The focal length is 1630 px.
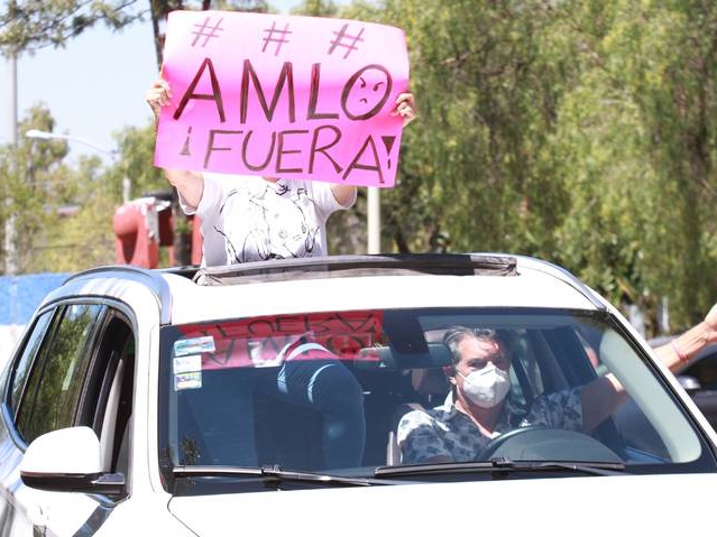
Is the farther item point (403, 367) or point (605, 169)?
point (605, 169)

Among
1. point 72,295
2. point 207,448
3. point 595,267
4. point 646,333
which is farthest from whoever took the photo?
point 646,333

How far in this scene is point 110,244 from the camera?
53474 mm

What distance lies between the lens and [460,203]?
22.8 m

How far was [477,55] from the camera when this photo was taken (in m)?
22.6

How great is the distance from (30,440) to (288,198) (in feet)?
4.42

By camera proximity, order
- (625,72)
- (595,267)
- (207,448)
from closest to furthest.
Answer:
(207,448)
(625,72)
(595,267)

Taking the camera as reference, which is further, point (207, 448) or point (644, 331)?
point (644, 331)

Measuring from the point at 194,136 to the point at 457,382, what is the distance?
1.76 m

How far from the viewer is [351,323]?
460 centimetres

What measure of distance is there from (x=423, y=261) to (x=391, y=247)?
30.6 meters

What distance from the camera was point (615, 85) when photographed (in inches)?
801

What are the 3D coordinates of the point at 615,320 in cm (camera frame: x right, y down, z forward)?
(76, 15, 482)

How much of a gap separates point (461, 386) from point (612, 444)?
18.4 inches

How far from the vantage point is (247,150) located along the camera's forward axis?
5.97 m

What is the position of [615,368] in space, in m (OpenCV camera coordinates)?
(0.75, 0.29, 4.80)

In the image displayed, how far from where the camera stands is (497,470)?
4084 mm

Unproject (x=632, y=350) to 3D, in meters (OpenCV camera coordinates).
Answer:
(0.80, 0.24, 4.77)

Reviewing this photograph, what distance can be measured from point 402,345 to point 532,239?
19.5 meters

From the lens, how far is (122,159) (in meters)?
43.3

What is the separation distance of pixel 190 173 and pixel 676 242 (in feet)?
49.1

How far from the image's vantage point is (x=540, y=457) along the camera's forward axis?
14.1ft
